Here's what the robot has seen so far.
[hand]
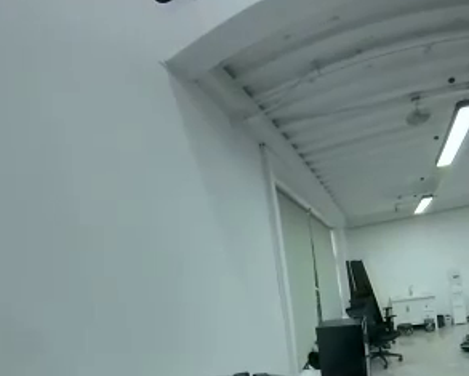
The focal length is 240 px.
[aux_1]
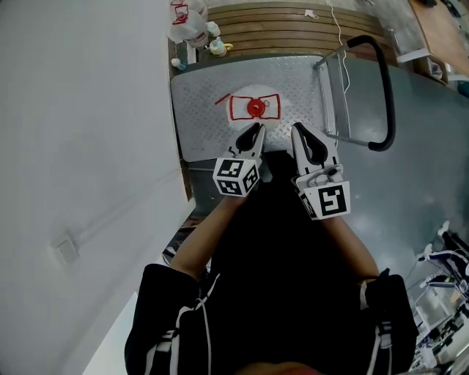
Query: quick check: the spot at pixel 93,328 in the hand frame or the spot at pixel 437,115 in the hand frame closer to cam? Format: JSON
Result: {"estimate": "spot at pixel 93,328 in the hand frame"}
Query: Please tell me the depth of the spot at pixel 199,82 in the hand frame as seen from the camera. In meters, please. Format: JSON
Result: {"estimate_m": 1.56}
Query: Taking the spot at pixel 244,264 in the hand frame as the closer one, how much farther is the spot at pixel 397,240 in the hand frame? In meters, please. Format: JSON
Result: {"estimate_m": 2.98}
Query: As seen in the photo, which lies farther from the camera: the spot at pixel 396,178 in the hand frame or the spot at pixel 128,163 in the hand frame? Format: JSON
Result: {"estimate": "spot at pixel 396,178 in the hand frame"}
